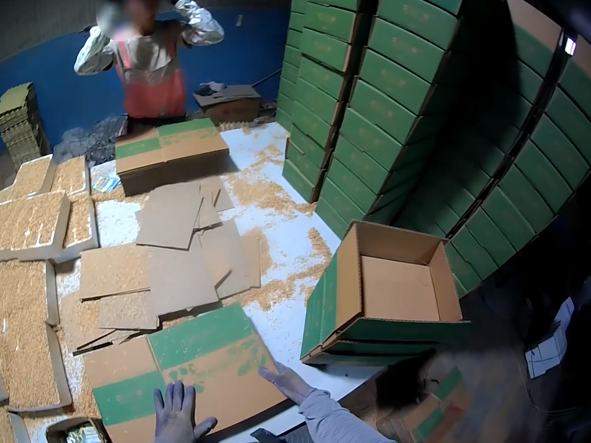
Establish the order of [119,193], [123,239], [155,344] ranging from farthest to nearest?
1. [119,193]
2. [123,239]
3. [155,344]

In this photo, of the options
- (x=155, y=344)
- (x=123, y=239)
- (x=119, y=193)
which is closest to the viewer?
(x=155, y=344)

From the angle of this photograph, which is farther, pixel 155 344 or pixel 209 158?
pixel 209 158

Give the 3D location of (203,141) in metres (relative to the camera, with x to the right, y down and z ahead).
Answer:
(-0.347, -0.310, 0.961)

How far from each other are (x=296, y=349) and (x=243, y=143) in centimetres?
91.9

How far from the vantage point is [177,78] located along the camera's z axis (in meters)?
0.937

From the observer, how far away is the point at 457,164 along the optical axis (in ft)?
2.271

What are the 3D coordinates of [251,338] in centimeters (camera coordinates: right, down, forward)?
(-9.6, 27.4, 58.1)

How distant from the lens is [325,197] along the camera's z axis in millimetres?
922

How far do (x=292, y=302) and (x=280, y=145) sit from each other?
75.8 cm

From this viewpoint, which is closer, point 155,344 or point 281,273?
point 155,344

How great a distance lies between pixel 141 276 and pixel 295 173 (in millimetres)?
659

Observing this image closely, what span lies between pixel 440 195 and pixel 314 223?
46.3cm

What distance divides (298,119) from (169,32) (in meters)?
0.681

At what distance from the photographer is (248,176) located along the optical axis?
3.493 feet

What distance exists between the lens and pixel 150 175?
84.6 centimetres

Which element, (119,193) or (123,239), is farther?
(119,193)

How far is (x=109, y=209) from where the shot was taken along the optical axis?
0.816 m

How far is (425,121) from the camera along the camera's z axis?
55.5 cm

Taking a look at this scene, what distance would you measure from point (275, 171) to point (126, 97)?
0.716 metres

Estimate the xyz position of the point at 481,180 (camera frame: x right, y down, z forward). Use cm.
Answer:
(57.1, -11.6, 66.4)

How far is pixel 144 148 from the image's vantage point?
875mm

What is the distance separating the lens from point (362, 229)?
0.503 meters
